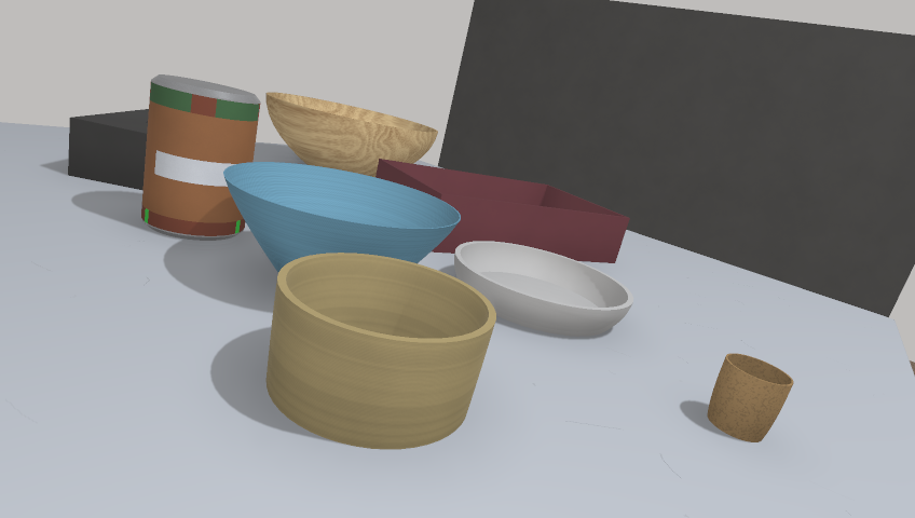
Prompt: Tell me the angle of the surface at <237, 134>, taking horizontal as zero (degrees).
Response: 90

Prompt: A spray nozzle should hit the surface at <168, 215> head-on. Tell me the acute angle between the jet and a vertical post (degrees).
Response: 90

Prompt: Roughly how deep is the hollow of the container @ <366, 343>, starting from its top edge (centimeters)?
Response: 4.5

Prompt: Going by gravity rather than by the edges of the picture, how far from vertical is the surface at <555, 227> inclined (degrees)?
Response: 0

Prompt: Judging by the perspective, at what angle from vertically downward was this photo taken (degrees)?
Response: 74

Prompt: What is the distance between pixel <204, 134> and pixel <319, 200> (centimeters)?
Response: 9.4

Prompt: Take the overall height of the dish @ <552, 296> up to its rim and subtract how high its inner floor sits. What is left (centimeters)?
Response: 2.5

